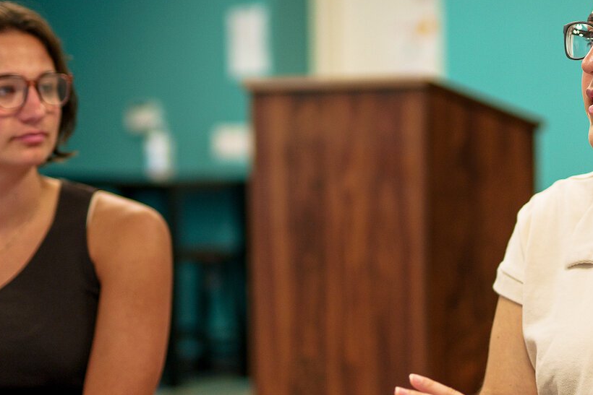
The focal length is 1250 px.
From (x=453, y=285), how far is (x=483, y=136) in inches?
18.0

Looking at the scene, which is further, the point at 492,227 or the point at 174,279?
the point at 492,227

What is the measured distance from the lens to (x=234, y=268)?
6442 mm

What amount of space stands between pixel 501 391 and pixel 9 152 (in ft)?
3.04

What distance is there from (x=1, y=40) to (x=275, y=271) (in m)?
1.50

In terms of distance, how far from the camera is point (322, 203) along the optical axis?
3450mm

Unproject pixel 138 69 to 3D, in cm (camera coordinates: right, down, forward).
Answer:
(-89, -72, 700)

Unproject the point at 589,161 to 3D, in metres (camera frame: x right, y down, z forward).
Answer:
(1.16, -0.14, 4.90)

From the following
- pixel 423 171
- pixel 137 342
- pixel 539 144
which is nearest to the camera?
pixel 137 342

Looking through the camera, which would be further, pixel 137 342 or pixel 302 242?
pixel 302 242

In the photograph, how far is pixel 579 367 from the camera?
1663 millimetres

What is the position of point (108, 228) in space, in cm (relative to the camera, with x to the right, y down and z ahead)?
(-32, 5, 212)

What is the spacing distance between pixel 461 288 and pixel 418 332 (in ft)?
0.75

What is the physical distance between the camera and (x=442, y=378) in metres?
3.32

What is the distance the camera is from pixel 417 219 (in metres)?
3.29

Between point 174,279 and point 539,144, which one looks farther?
point 539,144

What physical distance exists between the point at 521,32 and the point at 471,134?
1940 mm

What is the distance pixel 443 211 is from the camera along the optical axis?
3362 millimetres

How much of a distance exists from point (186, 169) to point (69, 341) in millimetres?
4634

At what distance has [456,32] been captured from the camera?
5.55 m

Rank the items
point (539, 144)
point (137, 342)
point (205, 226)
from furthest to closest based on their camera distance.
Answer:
point (205, 226)
point (539, 144)
point (137, 342)

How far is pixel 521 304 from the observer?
178 centimetres

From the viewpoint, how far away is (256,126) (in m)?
3.54
